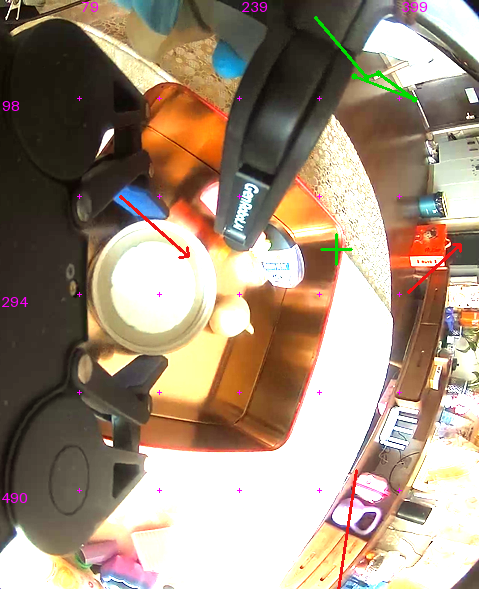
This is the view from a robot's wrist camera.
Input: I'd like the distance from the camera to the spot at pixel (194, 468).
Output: roughly 19.8 cm
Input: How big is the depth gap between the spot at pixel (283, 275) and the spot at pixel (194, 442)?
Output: roughly 6.4 cm
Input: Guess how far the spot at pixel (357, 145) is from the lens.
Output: roughly 142.1 cm
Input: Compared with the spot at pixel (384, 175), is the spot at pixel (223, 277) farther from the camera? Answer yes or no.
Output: no
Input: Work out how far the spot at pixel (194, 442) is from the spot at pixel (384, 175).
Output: roughly 209.6 cm
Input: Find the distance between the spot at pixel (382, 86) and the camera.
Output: roughly 200.5 cm
